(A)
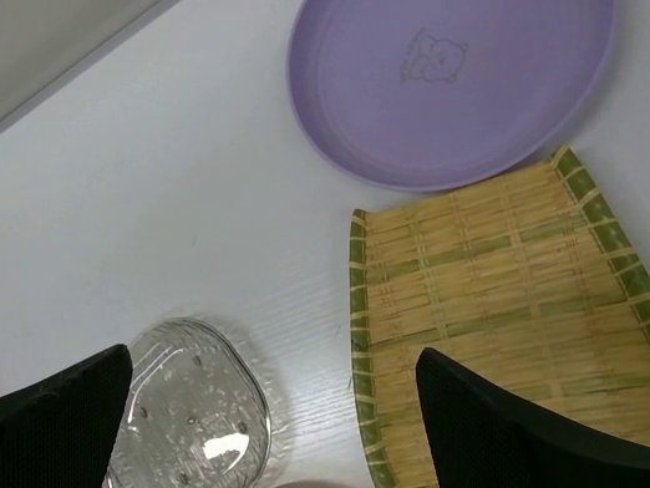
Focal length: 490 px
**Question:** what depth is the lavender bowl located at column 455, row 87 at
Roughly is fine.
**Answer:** 32 cm.

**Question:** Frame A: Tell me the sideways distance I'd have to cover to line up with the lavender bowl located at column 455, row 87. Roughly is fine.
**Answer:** 11 cm right.

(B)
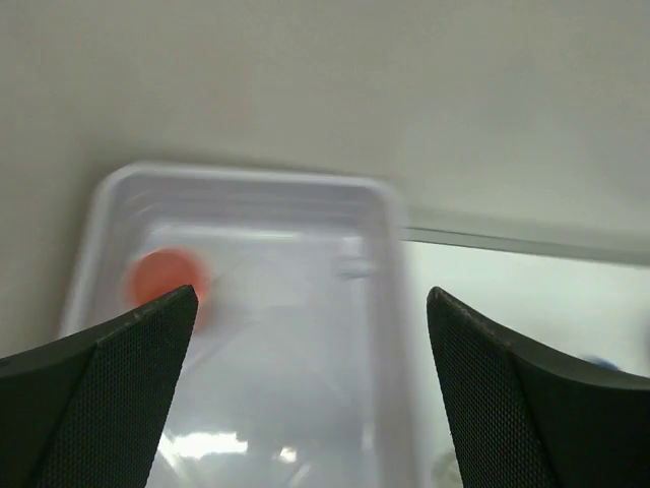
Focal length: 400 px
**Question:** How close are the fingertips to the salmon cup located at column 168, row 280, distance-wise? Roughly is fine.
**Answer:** 36 cm.

